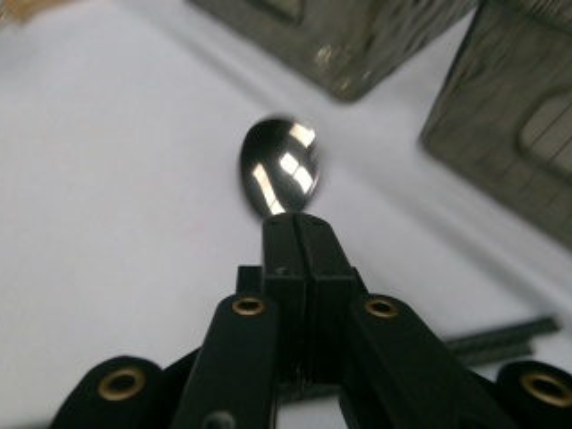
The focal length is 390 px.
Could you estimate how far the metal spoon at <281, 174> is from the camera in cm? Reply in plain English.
Approximately 17.4 cm.

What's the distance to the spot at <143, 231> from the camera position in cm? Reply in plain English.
Depth: 17.4 cm.

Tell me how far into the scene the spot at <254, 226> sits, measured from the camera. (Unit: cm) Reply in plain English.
The camera is 17.4 cm from the spot at <254, 226>.

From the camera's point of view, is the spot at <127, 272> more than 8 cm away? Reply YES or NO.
YES

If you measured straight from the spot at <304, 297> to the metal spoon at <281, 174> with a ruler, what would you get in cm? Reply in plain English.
About 10.7 cm.

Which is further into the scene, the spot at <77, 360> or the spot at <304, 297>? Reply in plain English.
The spot at <77, 360>, it's more distant.

